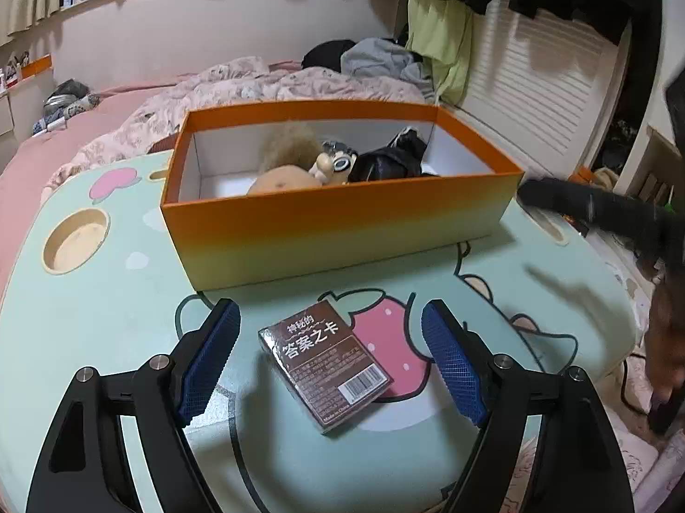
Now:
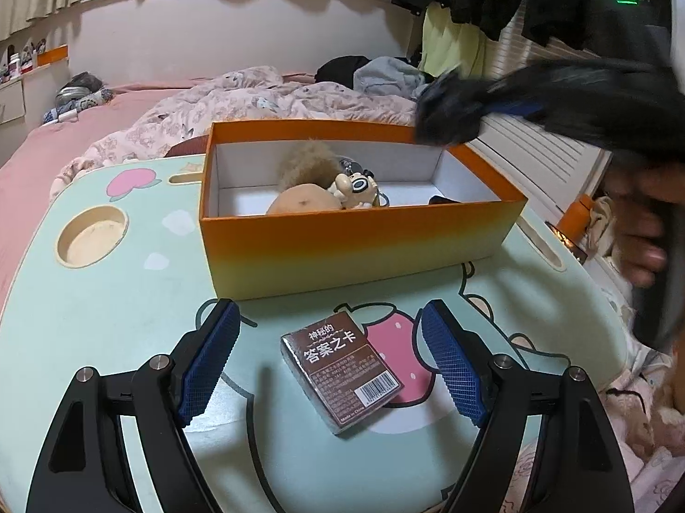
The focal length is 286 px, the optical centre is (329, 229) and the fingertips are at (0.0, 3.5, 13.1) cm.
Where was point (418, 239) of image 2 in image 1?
[403, 214]
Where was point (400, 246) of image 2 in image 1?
[384, 224]
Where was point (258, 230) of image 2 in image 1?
[226, 213]
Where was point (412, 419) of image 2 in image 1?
[407, 414]
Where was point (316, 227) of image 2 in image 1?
[291, 208]
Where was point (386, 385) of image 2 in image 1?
[373, 379]
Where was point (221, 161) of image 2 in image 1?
[200, 150]
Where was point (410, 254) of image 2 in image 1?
[397, 233]
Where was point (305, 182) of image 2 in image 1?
[285, 164]
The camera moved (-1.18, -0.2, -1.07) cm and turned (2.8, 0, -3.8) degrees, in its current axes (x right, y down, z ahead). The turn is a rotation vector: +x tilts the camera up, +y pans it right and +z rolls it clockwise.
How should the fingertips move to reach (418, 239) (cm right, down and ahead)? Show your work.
In image 1: (403, 214)
Lens distortion: small
Corrected for the turn = (403, 214) rotated by (-2.8, 0, 3.8) degrees = (403, 233)
Shift in x = 403 - 418 = -15 px
Pixels from centre = 403 - 329 = 74 px
Depth = (focal length * move right - pixels from centre * move ahead) / shift = (286 * (-1.18) - 74 * (-1.07)) / (-15) = (-337.48 - (-79.18)) / (-15) = -258.3 / (-15) = 17.2 cm
Right of the camera = (x - centre x) * depth / focal length = (418 - 329) * 17.2 / 286 = 5.4 cm
Down from the camera = (y - centre y) * depth / focal length = (239 - 229) * 17.2 / 286 = 0.6 cm
Offset = (right, down, depth) - fingertips = (5.4, 0.6, 17.2) - (0.0, 3.5, 13.1) = (5.4, -2.9, 4.1) cm
Is that point where the fingertips would close? no
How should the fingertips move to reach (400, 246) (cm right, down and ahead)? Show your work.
In image 1: (384, 224)
Lens distortion: small
Corrected for the turn = (384, 224) rotated by (-2.8, 0, 3.8) degrees = (384, 242)
Shift in x = 384 - 400 = -16 px
Pixels from centre = 384 - 329 = 55 px
Depth = (focal length * move right - pixels from centre * move ahead) / shift = (286 * (-1.18) - 55 * (-1.07)) / (-16) = (-337.48 - (-58.85)) / (-16) = -278.63 / (-16) = 17.4 cm
Right of the camera = (x - centre x) * depth / focal length = (400 - 329) * 17.4 / 286 = 4.3 cm
Down from the camera = (y - centre y) * depth / focal length = (246 - 229) * 17.4 / 286 = 1.0 cm
Offset = (right, down, depth) - fingertips = (4.3, 1.0, 17.4) - (0.0, 3.5, 13.1) = (4.3, -2.5, 4.3) cm
Is that point where the fingertips would close? no
